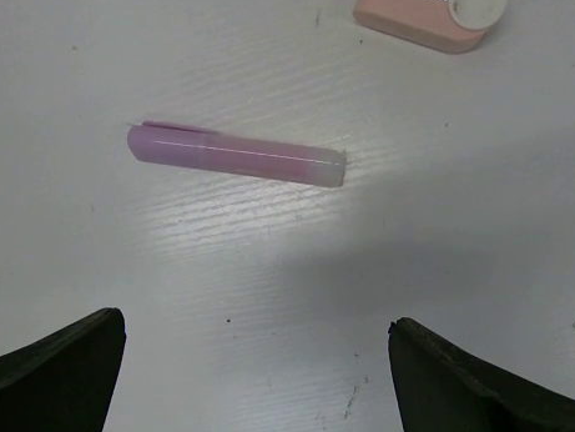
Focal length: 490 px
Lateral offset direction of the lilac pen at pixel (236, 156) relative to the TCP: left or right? left
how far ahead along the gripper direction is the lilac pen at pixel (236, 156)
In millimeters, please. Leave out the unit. 129
